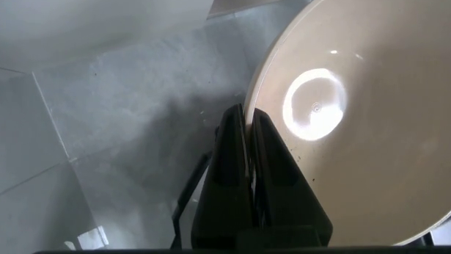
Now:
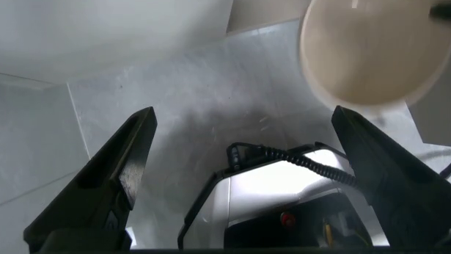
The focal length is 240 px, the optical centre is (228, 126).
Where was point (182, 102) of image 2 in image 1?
[161, 88]
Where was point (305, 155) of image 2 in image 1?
hidden
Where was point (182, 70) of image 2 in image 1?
[160, 55]
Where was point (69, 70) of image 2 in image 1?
[42, 56]
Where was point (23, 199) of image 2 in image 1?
[3, 198]
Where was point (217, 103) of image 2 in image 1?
[197, 87]
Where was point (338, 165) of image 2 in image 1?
hidden
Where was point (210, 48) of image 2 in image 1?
[187, 32]
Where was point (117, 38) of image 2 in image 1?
[102, 21]
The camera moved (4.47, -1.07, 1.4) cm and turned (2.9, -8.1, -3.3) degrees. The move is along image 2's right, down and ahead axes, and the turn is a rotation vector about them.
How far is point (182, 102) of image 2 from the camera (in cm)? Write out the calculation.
In image 1: (161, 88)
Lens distortion: small
Without the rotation = (161, 88) rotated by (-2.9, 8.1, 3.3) degrees = (199, 99)
Parallax in x = 199 − 182 = 17 px
Pixels from centre = 199 − 228 = -29 px
Depth = (focal length × move right − pixels from centre × move ahead) / parallax = (240 × 4.47 − (-29) × 1.4) / 17 = (1072.8 − (-40.6)) / 17 = 1113.4 / 17 = 65.5 cm
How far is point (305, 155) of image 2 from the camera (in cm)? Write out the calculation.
In image 1: hidden, so can't triangulate
Depth by eye ≈ 45.4 cm
